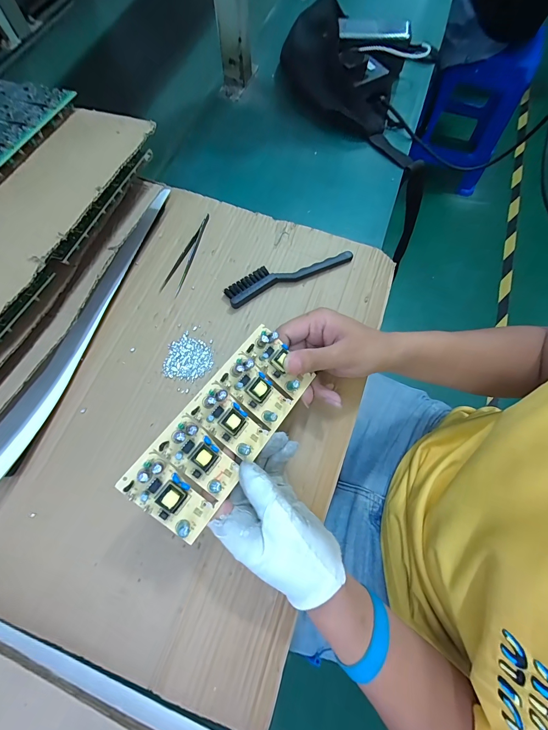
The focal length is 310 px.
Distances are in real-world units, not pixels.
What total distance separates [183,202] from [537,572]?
1.746ft

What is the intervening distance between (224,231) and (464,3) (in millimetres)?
1048

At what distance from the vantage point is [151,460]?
0.767 ft

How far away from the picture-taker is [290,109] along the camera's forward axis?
19.60 inches

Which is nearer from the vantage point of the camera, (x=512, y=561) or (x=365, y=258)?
(x=512, y=561)

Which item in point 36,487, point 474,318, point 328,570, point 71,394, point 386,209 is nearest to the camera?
point 328,570

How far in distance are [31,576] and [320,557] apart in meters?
0.259

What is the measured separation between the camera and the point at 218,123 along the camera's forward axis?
49.7 centimetres

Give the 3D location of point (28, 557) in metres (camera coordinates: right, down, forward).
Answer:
(-0.225, 0.176, 0.280)

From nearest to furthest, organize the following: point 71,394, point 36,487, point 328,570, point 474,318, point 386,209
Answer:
point 328,570 < point 36,487 < point 71,394 < point 386,209 < point 474,318

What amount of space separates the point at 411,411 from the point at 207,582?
15.40 inches

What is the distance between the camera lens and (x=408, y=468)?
1.435 ft

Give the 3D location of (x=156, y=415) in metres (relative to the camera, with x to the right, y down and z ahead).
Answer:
(-0.128, 0.055, 0.334)

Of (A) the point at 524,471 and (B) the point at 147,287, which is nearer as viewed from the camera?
(A) the point at 524,471

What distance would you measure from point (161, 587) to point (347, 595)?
0.548 ft

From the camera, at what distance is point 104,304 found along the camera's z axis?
36.2 cm

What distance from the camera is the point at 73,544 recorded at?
288 millimetres

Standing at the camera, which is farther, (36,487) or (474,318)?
(474,318)

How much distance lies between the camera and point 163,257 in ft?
1.314

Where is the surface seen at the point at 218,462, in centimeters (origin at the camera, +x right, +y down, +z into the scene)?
(-4.6, 8.0, 25.2)

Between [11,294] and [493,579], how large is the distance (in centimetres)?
46.3

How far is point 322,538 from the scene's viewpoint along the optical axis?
0.803 feet

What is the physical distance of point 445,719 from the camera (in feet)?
0.795
